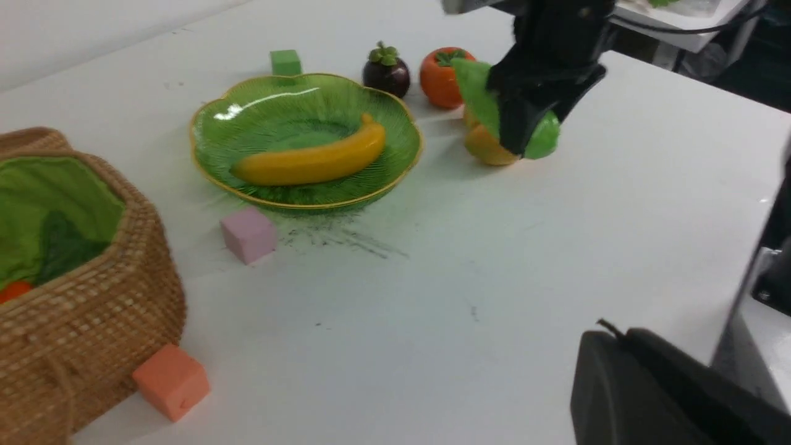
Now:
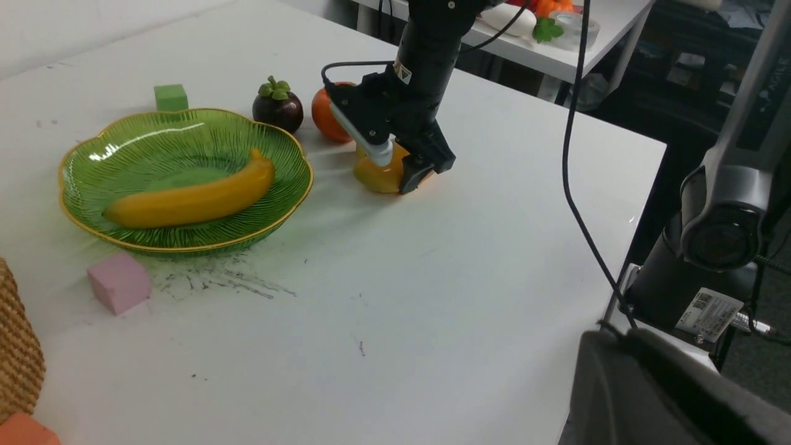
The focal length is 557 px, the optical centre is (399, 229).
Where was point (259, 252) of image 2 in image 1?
[372, 214]
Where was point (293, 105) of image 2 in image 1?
[401, 71]
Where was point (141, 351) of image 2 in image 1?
[267, 300]
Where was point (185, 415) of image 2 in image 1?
[308, 362]
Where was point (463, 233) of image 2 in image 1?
[576, 204]
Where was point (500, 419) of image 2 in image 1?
hidden
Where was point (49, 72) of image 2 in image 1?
[174, 36]
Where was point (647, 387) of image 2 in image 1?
on the gripper
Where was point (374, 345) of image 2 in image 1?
[486, 311]
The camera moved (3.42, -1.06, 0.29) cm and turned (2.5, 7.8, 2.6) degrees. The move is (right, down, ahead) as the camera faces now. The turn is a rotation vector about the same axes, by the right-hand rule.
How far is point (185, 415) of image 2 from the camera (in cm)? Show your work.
In image 1: (308, 362)
Lens distortion: small
Without the rotation = (308, 362) rotated by (-2.5, -7.8, -2.6) degrees = (233, 399)
Shift in x = 233 − 185 = 48 px
Pixels from centre = 233 − 399 = -166 px
Depth = (focal length × move right − pixels from centre × move ahead) / shift = (557 × 3.42 − (-166) × 0.29) / 48 = (1904.94 − (-48.14)) / 48 = 1953.08 / 48 = 40.7 cm
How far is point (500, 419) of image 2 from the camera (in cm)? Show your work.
In image 1: hidden, so can't triangulate
Estimated depth ≈ 44.5 cm
